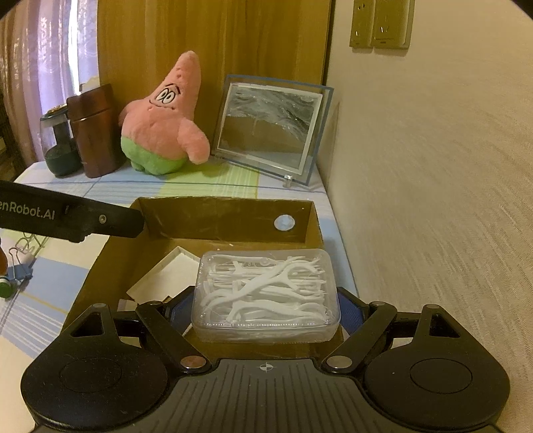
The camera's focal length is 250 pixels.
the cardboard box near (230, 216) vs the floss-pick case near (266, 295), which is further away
the cardboard box
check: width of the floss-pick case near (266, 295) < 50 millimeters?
no
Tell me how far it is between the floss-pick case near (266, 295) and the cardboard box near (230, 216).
7.2 inches
